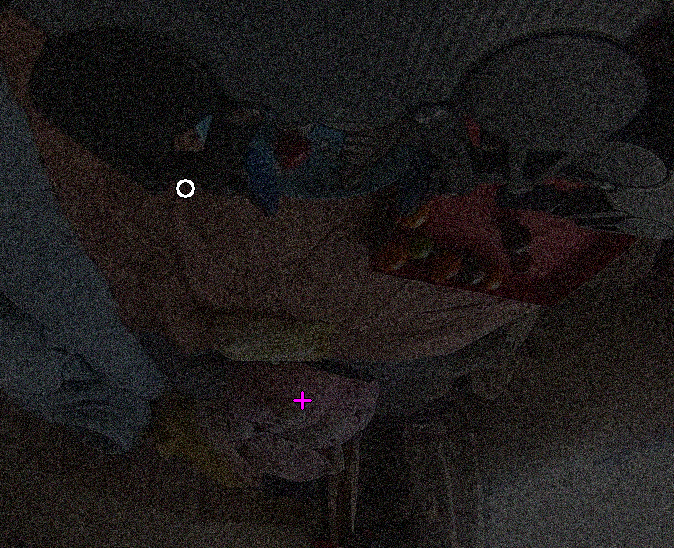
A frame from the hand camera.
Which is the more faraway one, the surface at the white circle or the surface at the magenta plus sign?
the surface at the magenta plus sign
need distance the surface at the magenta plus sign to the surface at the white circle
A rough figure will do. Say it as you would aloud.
forty-six centimetres
